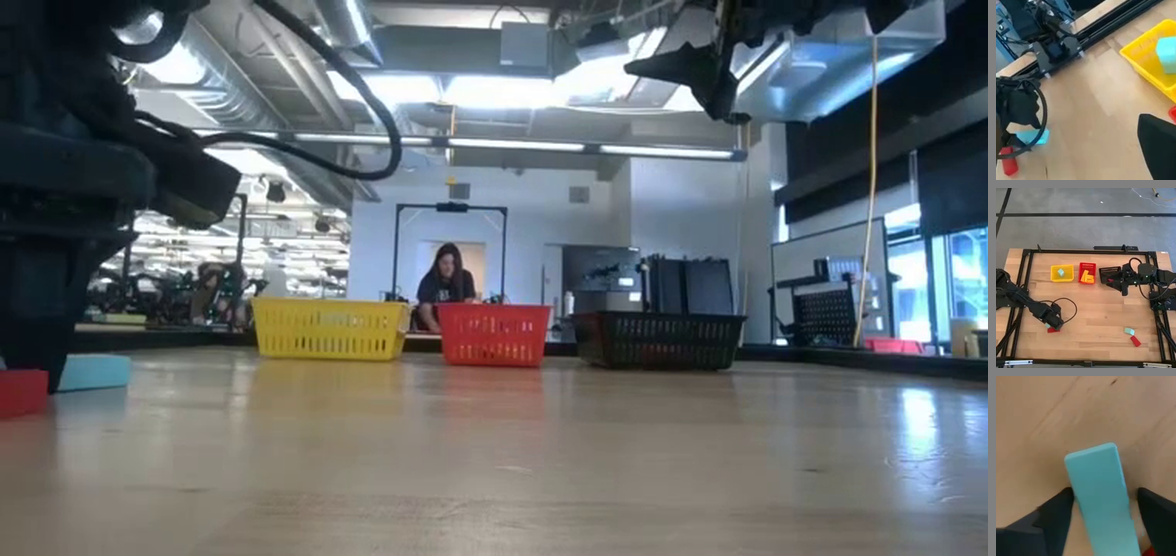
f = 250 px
Which is farther out, the teal block at 1168,55 or pixel 1150,4? Answer: pixel 1150,4
From the viewpoint of this shot, is pixel 1104,25 under 510 millimetres away? Answer: no
Say the depth of pixel 1022,76. Answer: about 690 millimetres
Can you tell me whether pixel 1139,4 or pixel 1124,74 is closer to the camera? Answer: pixel 1124,74
Work out how far pixel 1102,115 is from the camera's viewpoint. Answer: about 489 millimetres
How far is pixel 1131,33 from where the picture was taken? Answer: about 628 millimetres
